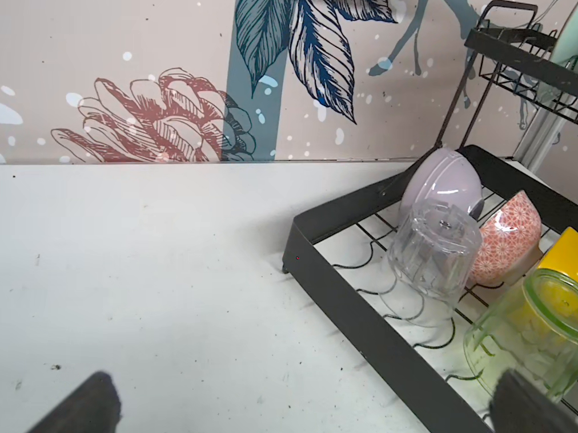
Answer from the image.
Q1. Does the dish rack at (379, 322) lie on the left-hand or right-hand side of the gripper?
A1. right

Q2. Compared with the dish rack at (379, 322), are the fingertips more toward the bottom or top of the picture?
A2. bottom

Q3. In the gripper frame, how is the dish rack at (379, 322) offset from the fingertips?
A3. right 7.0 cm, down 17.2 cm, forward 17.8 cm

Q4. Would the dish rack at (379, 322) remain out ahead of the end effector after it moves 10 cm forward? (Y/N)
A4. Y

